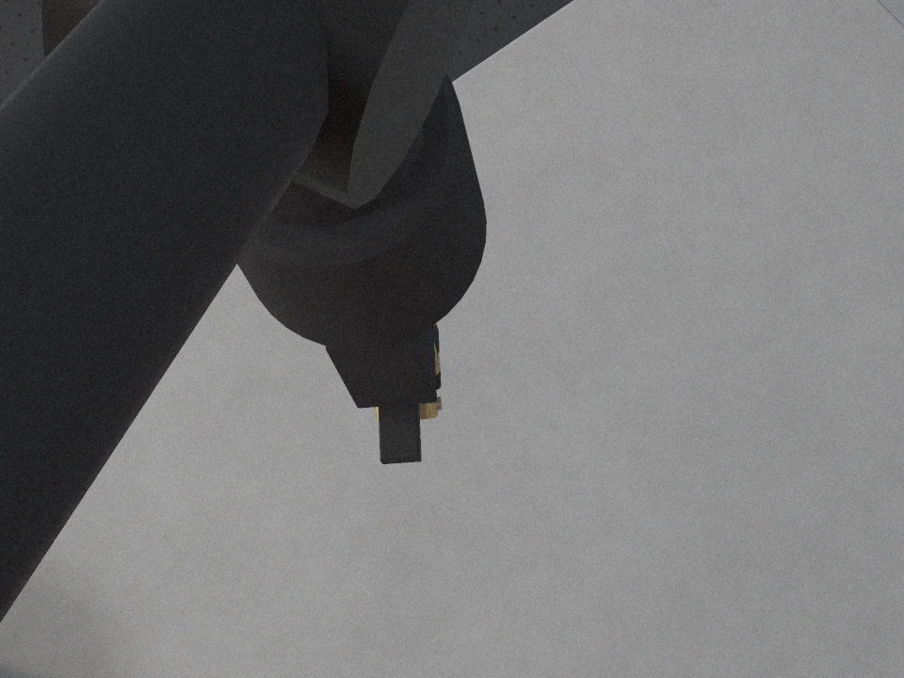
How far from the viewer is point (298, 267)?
0.494 m

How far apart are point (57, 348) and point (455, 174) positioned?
20.9cm

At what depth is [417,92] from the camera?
1.448 ft

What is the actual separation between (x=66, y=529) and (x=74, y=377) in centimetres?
57.1

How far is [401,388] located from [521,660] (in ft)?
0.917

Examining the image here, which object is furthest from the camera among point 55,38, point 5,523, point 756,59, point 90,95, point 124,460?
point 756,59

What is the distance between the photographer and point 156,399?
2.899 ft

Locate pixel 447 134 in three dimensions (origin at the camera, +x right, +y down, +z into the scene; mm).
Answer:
(-1, -52, 496)

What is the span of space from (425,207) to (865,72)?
1.722 ft

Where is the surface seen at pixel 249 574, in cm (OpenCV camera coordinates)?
(-8.8, 10.2, 85.4)

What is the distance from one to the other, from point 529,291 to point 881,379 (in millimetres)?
166

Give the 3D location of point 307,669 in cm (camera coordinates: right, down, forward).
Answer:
(-6.2, 14.1, 83.8)

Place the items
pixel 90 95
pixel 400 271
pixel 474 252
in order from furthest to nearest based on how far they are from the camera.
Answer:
pixel 474 252
pixel 400 271
pixel 90 95

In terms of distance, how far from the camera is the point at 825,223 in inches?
36.63

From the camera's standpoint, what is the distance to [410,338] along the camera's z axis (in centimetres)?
55.3

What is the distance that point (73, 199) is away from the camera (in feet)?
1.057

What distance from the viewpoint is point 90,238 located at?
0.319 m

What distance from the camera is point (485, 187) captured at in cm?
93.1

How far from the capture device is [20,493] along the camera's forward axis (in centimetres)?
28.7

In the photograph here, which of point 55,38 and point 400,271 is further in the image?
point 400,271

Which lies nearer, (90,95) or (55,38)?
(90,95)

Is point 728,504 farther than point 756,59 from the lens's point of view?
No

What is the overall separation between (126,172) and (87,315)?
3.4cm
